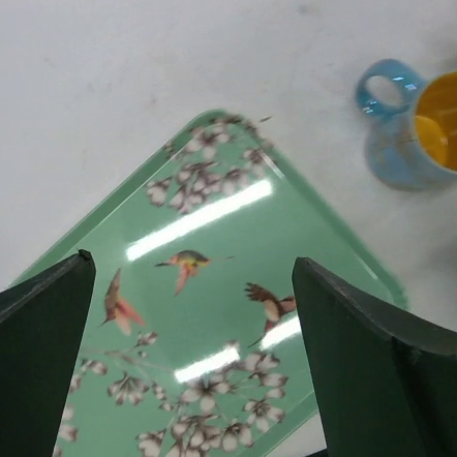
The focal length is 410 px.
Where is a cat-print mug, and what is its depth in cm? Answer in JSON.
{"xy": [453, 127], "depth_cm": 37.9}
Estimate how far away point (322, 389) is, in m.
0.112
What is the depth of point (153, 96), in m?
0.447
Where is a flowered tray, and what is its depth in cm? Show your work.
Position in the image: (193, 372)
Endpoints: (88, 216), (286, 435)
Span in pixels = sqrt((286 - 88)^2 + (435 - 216)^2) = 295 px
Real span: about 31.0 cm
Distance = focal length * real span / span in pixels = 410 * 31.0 / 295 = 43.1 cm
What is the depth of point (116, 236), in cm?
44.0
